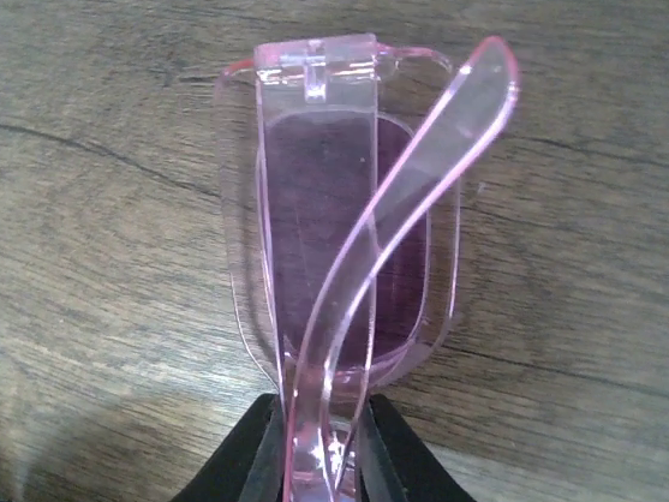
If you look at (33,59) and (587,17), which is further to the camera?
(33,59)

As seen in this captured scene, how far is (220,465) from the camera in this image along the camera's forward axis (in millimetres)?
64

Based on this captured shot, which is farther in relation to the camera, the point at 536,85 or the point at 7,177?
the point at 7,177

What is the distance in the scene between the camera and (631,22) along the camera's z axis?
81mm

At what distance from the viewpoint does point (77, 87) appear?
10.3 centimetres

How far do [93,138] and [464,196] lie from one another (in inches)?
3.24

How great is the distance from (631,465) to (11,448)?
0.489 ft

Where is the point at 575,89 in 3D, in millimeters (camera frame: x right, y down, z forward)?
(42, -28, 84)

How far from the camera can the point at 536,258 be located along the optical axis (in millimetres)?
89

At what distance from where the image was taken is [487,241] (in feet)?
0.297

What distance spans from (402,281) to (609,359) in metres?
0.041

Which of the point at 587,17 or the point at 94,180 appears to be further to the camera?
the point at 94,180

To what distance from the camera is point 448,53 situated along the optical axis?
87mm

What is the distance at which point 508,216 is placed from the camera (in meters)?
0.089

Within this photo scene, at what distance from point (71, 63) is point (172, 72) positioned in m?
0.026

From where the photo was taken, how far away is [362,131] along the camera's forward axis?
9.1 cm

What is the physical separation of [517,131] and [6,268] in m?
0.122

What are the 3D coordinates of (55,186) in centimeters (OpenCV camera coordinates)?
(-6.6, -1.5, 10.8)

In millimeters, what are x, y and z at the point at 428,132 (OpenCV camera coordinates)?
(18, -22, 89)

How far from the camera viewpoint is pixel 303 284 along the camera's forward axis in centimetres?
9.8

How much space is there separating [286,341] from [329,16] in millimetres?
67
